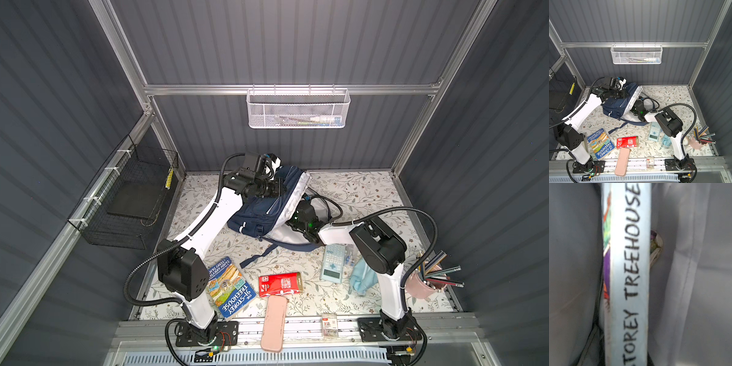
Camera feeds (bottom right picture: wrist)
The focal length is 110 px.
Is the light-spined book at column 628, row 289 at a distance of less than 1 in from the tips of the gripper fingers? no
